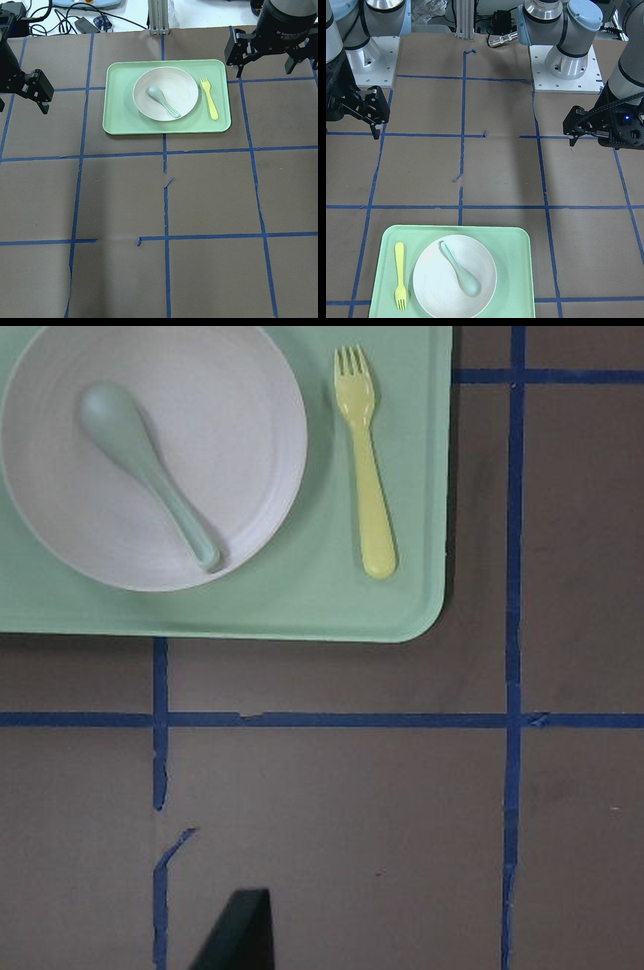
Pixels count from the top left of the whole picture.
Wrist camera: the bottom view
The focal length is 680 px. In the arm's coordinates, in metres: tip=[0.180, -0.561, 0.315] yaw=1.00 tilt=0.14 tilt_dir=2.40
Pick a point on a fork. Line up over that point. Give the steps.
Fork: pixel (367, 484)
Going straight down, the gripper lands at: (436, 755)
Offset right in the image: about -0.043 m
Offset up in the image: about 0.185 m
Image right, in the arm's axes = (cos(yaw), sin(yaw)) = (cos(1.00), sin(1.00)) = (0.540, 0.841)
Image up, in the arm's axes = (-sin(yaw), cos(yaw)) = (-0.841, 0.540)
Move = offset right * image right + offset up * image up = -0.043 * (0.540, 0.841) + 0.185 * (-0.841, 0.540) = (-0.179, 0.064) m
New position = tip + move = (0.180, -0.561) + (-0.179, 0.064) = (0.001, -0.497) m
Length of the move = sqrt((-0.179)^2 + 0.064^2) = 0.190 m
Lined up before the move (within 0.02 m)? 0.190 >= 0.02, so no
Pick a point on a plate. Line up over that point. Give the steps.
Plate: pixel (223, 388)
Going straight down, the gripper lands at: (436, 755)
Offset right in the image: about -0.139 m
Offset up in the image: about 0.254 m
Image right, in the arm's axes = (cos(yaw), sin(yaw)) = (cos(1.00), sin(1.00)) = (0.540, 0.841)
Image up, in the arm's axes = (-sin(yaw), cos(yaw)) = (-0.841, 0.540)
Move = offset right * image right + offset up * image up = -0.139 * (0.540, 0.841) + 0.254 * (-0.841, 0.540) = (-0.289, 0.020) m
New position = tip + move = (0.180, -0.561) + (-0.289, 0.020) = (-0.109, -0.541) m
Length of the move = sqrt((-0.289)^2 + 0.020^2) = 0.290 m
Lined up before the move (within 0.02 m)? 0.290 >= 0.02, so no
